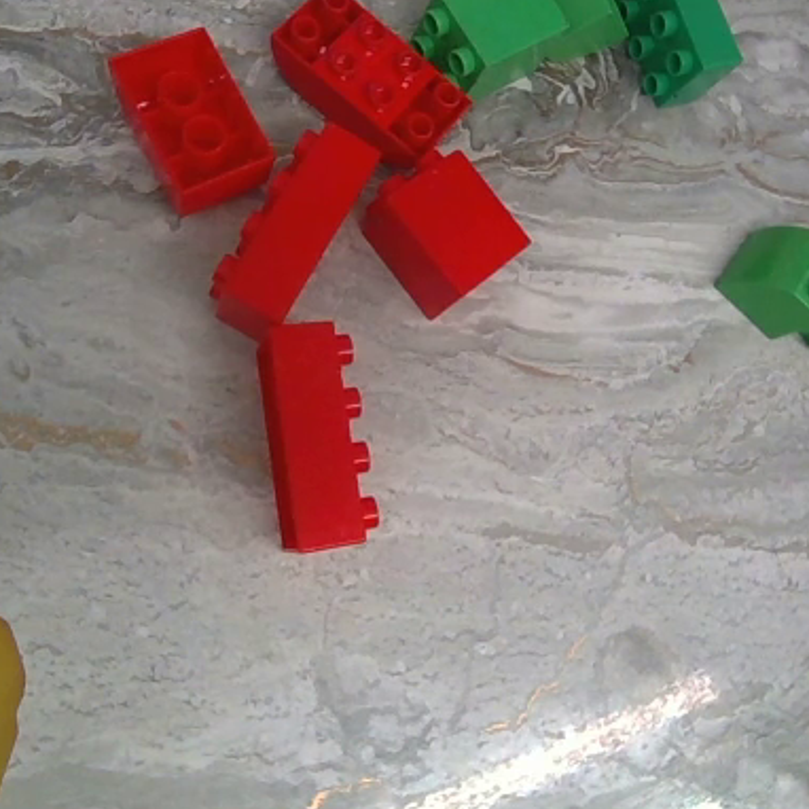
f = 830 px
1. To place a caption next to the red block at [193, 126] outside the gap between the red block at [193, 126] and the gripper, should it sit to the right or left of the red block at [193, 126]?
left
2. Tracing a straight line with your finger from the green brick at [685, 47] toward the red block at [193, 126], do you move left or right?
left
